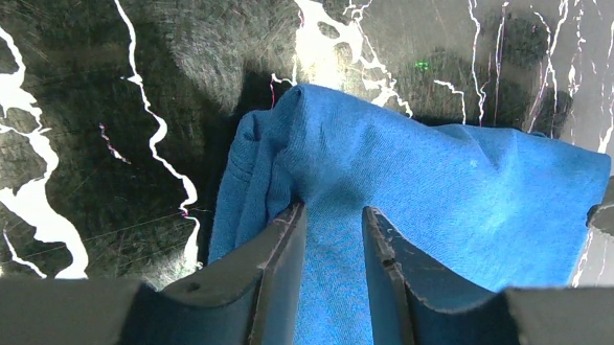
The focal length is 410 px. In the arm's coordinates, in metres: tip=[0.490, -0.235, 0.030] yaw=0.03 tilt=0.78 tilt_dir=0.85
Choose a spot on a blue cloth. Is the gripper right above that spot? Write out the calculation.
Blue cloth: at (494, 200)
Spot straight below the gripper: (331, 214)
Offset right in the picture ≈ 0.081 m
Offset up in the picture ≈ -0.009 m (measured parallel to the ground, though from here the point appears above the landing spot)
Picture right, in the arm's axes = (cos(yaw), sin(yaw)) = (cos(0.03), sin(0.03)) = (1.000, 0.030)
Picture up, in the arm's axes = (-sin(yaw), cos(yaw)) = (-0.030, 1.000)
Move = offset right × picture right + offset up × picture up = 0.081 × (1.000, 0.030) + (-0.009) × (-0.030, 1.000) = (0.081, -0.007) m
New position = tip + move = (0.490, -0.235) + (0.081, -0.007) = (0.571, -0.242) m
Length of the move = √(0.081² + (-0.007)²) = 0.081 m
Lined up (within 0.02 m)? 0.081 ≥ 0.02, so no
